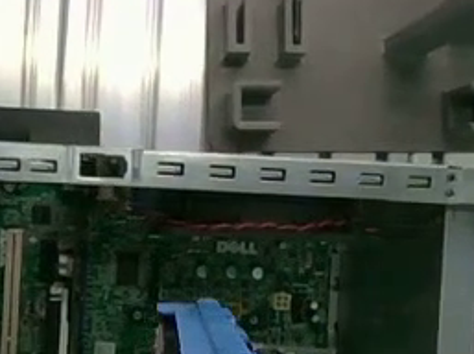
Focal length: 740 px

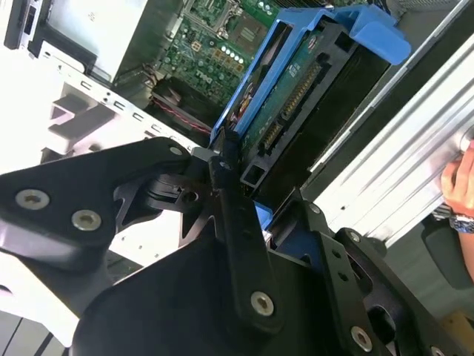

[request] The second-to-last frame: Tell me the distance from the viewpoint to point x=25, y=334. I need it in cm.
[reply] 44.2
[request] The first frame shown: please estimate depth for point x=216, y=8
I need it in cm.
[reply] 49.1
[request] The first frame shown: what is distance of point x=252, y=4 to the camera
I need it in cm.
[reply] 49.3
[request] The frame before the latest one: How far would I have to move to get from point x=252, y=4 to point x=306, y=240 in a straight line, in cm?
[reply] 15.9
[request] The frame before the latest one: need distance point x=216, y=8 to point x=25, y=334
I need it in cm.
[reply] 24.5
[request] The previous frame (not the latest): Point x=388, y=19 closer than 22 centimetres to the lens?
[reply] no
